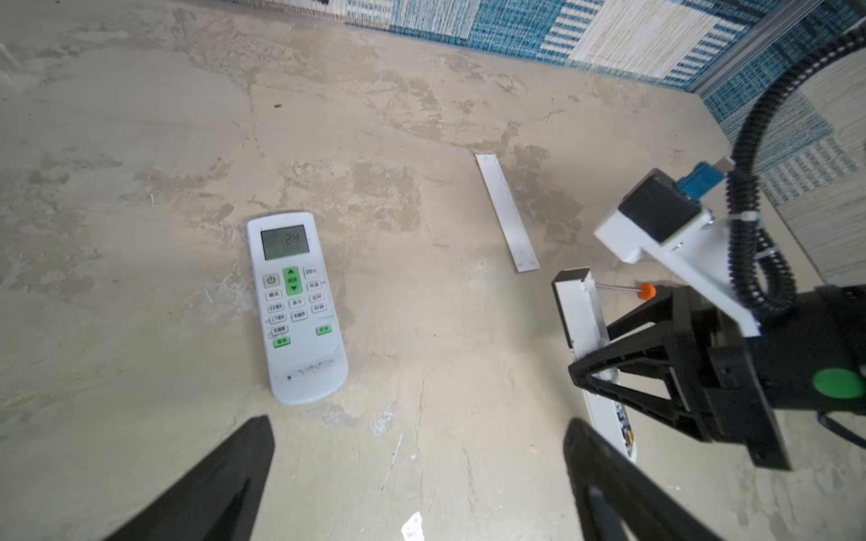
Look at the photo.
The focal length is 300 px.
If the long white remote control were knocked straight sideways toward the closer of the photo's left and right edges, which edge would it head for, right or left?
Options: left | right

right

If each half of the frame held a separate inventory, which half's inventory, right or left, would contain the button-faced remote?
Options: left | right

left

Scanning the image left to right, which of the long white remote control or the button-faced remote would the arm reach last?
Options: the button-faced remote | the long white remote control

the long white remote control

